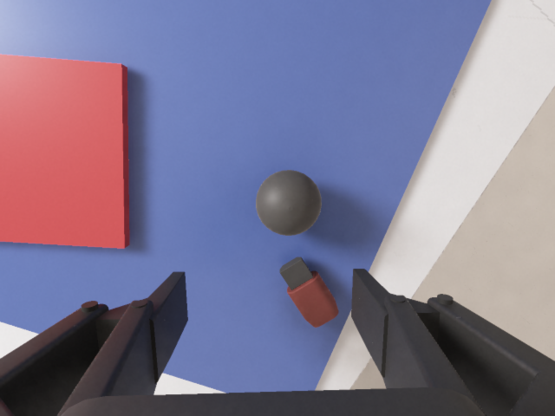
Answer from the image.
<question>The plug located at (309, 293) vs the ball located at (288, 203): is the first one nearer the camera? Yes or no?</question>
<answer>No.</answer>
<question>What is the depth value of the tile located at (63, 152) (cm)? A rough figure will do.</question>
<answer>15 centimeters.</answer>
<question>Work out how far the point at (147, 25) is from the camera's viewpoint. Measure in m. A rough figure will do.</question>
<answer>0.15 meters.</answer>
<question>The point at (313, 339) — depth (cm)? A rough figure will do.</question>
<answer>18 centimeters.</answer>
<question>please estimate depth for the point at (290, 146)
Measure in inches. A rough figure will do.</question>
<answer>6 inches.</answer>
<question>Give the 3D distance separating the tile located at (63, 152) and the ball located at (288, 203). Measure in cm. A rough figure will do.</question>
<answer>11 centimeters.</answer>
